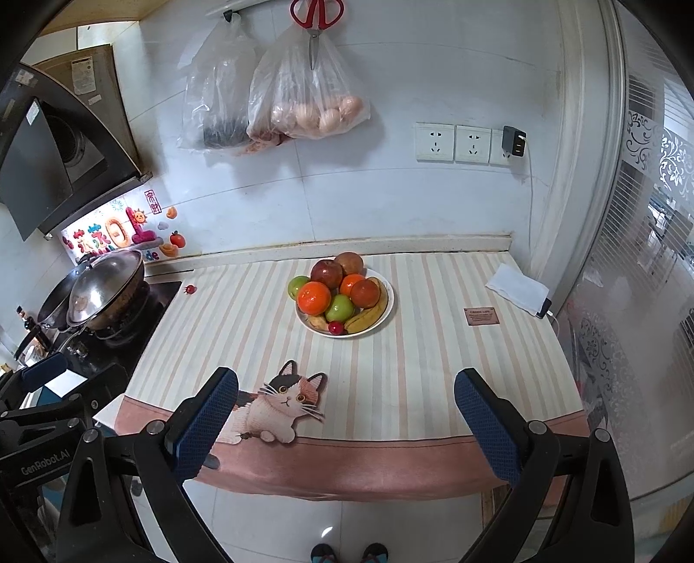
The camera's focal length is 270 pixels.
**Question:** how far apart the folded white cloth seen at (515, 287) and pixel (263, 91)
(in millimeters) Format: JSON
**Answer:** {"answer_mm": 674}

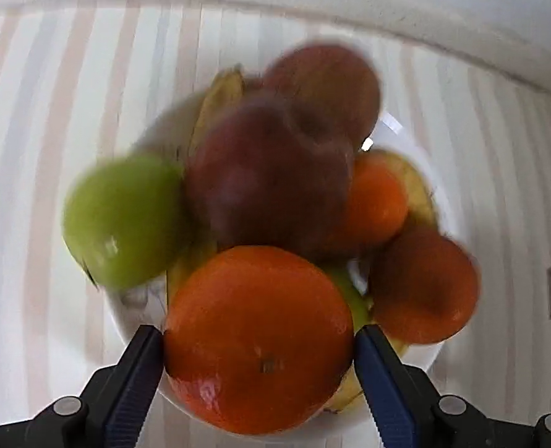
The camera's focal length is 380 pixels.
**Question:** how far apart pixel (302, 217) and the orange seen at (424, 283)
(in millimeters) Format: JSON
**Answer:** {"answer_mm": 63}

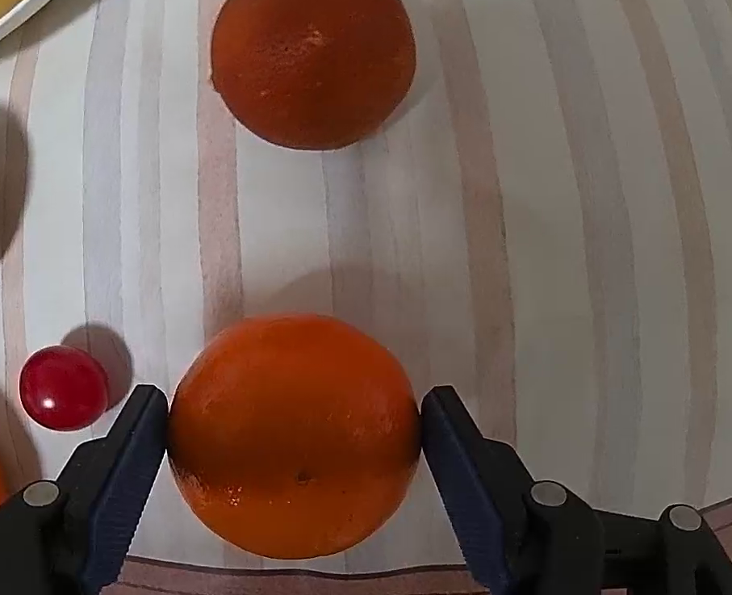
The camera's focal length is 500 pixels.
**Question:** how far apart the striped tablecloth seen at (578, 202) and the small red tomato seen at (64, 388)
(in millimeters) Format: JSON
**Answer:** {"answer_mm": 170}

